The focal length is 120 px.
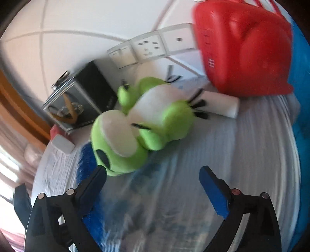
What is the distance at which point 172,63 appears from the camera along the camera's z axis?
31.0 cm

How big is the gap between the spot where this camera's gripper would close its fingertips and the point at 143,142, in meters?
0.06

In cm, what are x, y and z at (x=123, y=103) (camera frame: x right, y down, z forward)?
(-5.4, -5.4, 21.7)

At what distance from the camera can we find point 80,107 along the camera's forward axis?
322 millimetres

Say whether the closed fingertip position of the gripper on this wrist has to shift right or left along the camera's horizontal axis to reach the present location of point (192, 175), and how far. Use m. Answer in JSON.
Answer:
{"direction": "right", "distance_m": 0.066}

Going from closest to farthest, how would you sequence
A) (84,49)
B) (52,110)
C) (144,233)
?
(144,233), (84,49), (52,110)

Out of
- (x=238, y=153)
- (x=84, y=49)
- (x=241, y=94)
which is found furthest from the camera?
(x=84, y=49)

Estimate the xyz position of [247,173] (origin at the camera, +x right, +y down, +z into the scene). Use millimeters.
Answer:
(162, 70, 148)

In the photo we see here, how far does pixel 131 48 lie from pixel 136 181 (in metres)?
0.34

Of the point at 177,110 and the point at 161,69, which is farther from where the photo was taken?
the point at 161,69

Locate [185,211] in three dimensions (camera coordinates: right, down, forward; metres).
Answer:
(0.053, 0.128, 0.157)

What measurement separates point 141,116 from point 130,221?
0.19 meters

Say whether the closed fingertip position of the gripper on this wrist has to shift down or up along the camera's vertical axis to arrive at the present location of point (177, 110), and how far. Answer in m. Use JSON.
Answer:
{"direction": "up", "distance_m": 0.067}

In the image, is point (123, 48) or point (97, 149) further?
point (123, 48)

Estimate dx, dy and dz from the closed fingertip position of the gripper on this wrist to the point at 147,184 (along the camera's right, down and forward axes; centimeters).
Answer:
(-1.1, 6.1, 7.9)

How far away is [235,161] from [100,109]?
1.207 ft

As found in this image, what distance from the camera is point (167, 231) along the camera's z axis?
0.14m

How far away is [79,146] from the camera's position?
0.35 meters

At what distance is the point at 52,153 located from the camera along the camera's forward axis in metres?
0.42

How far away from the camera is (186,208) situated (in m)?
0.16

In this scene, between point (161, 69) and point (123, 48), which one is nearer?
point (123, 48)

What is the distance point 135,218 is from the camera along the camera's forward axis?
17.5cm

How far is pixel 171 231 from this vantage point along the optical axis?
0.14m

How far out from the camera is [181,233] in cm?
13.7

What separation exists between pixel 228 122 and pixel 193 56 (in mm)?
209

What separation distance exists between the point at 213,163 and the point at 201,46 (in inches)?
9.80

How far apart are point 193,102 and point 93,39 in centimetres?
33.6
